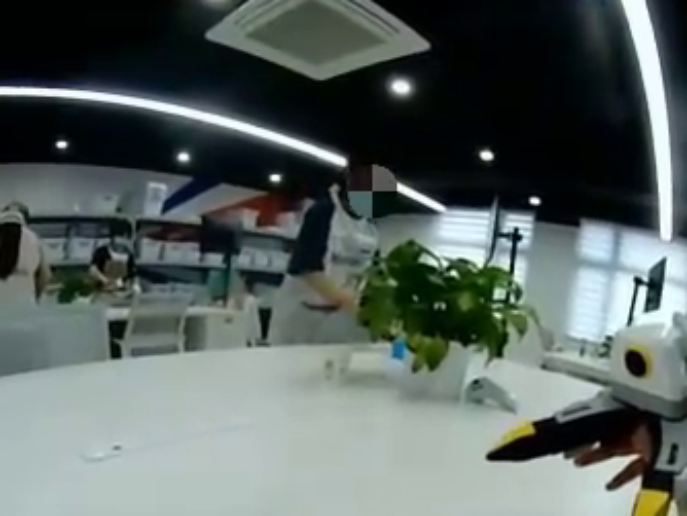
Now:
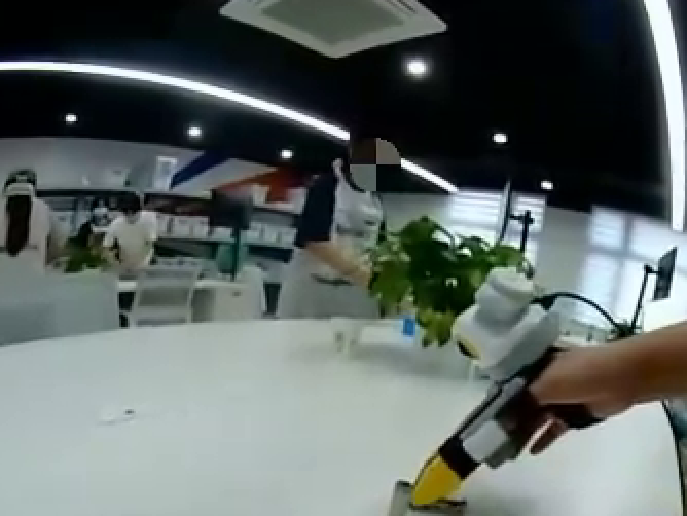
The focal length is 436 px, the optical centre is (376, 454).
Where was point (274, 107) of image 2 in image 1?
[262, 131]
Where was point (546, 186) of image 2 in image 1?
[534, 201]
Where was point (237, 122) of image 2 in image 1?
[226, 147]
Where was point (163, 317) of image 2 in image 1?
[155, 345]
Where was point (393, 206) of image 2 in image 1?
[387, 231]
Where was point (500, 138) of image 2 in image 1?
[487, 155]
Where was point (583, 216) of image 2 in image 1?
[571, 230]
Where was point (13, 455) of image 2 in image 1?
[3, 493]
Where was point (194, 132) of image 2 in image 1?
[183, 158]
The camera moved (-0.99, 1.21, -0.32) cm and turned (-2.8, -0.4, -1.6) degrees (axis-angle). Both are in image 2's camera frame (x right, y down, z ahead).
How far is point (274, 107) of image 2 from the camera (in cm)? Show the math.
Same point in image 1: (262, 131)
Lens distortion: too large to triangulate
Depth by eye ≈ 308.2 cm
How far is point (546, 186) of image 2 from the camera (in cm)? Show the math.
Same point in image 1: (534, 201)
Lens distortion: too large to triangulate
Depth by eye ≈ 406.6 cm
